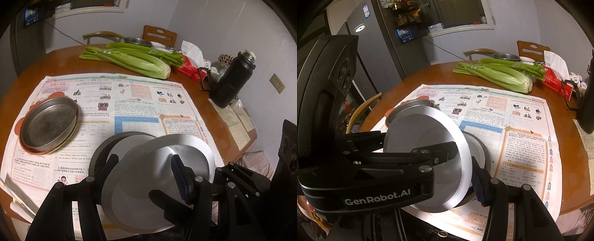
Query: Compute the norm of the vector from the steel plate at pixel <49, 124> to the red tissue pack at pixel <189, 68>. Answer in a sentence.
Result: Measured in 3D, the distance from the steel plate at pixel <49, 124> to the red tissue pack at pixel <189, 68> is 561 mm.
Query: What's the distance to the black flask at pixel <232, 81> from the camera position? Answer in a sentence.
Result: The z-distance from the camera to the black flask at pixel <232, 81> is 330 mm.
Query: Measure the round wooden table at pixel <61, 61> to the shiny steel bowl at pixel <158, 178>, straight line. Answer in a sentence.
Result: The real-world distance between the round wooden table at pixel <61, 61> and the shiny steel bowl at pixel <158, 178> is approximately 585 mm.
